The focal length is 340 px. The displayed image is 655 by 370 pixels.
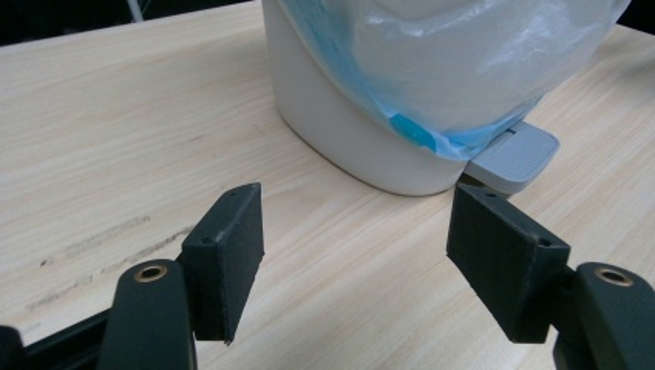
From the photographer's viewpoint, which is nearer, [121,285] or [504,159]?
[121,285]

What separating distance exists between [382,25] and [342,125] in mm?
77

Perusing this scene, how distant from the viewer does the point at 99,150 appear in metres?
0.24

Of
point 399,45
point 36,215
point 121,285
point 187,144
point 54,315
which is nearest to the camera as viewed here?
point 121,285

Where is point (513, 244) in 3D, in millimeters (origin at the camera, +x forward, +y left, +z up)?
(74, -41, -13)

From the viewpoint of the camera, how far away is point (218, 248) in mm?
70

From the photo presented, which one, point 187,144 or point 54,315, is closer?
point 54,315

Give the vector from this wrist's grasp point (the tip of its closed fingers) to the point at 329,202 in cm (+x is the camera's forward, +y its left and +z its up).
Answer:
(10.4, 0.8, -0.4)

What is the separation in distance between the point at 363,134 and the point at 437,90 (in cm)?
5.6

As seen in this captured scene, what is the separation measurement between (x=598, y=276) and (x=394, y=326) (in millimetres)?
115

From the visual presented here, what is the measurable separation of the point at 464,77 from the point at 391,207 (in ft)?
0.32

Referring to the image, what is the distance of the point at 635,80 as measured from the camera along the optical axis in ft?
1.14

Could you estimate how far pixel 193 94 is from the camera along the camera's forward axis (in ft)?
0.97

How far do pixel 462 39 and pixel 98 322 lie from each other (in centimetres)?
14.5

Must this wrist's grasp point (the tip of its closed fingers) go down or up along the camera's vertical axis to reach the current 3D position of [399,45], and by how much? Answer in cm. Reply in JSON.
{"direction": "up", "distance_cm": 6.5}

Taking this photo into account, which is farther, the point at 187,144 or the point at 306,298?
the point at 187,144

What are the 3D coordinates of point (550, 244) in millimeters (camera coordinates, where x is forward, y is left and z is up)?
(69, -46, -12)

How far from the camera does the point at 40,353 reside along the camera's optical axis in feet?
0.18

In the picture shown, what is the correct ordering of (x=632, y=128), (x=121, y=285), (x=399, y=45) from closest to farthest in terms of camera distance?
(x=121, y=285)
(x=399, y=45)
(x=632, y=128)

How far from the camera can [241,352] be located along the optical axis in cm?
15.2

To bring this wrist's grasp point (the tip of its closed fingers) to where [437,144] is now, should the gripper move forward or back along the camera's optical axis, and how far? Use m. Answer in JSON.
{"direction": "forward", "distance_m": 0.057}

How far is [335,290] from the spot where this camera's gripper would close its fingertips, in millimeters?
80

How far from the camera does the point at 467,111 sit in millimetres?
162

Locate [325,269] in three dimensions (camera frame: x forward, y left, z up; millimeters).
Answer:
(185, 1, -46)

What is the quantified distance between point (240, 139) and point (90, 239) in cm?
11.6

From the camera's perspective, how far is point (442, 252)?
0.641ft

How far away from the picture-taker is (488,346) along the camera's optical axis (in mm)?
159
